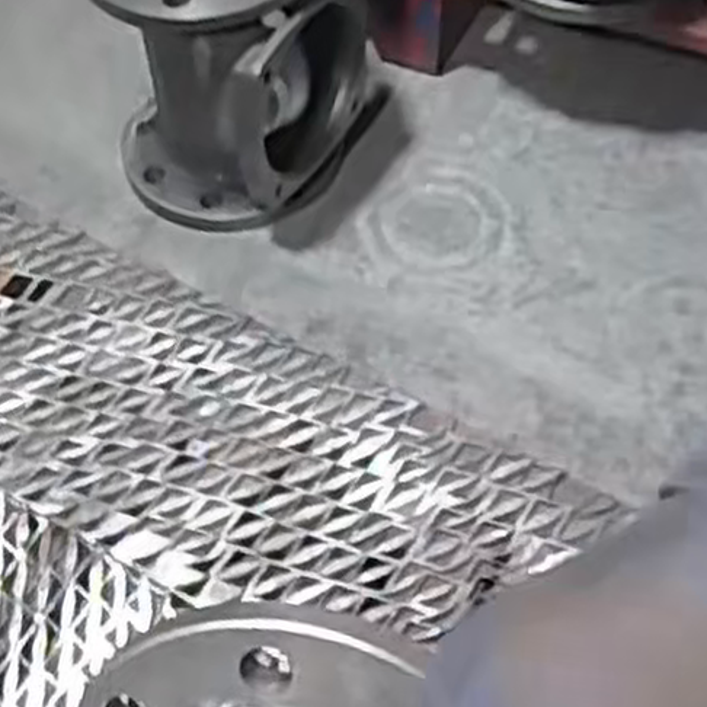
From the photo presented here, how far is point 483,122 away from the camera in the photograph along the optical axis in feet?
3.585

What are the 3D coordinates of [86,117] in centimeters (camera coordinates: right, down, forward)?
(-24.8, -21.9, 107.8)

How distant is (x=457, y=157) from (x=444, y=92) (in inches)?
3.16

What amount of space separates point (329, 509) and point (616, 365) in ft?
1.259

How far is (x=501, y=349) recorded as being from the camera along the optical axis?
0.941 meters

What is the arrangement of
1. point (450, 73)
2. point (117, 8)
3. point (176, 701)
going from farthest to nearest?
1. point (450, 73)
2. point (117, 8)
3. point (176, 701)

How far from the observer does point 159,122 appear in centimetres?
102.0

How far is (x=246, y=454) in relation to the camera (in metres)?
0.635

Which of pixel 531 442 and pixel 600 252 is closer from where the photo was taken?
pixel 531 442

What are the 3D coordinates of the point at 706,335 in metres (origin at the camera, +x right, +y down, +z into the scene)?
(0.280, -0.014, 0.948)

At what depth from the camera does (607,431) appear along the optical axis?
34.84 inches

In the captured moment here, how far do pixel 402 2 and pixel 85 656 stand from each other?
27.79 inches

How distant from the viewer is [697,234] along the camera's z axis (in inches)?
39.55

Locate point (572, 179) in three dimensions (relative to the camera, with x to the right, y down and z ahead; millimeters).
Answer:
(195, -154, 1063)

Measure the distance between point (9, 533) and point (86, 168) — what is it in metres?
0.528

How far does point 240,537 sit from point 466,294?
42.5 centimetres

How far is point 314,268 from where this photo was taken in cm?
98.6

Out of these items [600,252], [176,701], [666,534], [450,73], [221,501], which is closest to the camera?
[666,534]

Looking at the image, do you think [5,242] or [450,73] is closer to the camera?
[5,242]

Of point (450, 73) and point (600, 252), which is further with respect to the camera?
point (450, 73)

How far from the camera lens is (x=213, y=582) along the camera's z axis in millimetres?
591

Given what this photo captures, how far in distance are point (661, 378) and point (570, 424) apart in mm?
85

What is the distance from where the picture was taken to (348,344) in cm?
92.6
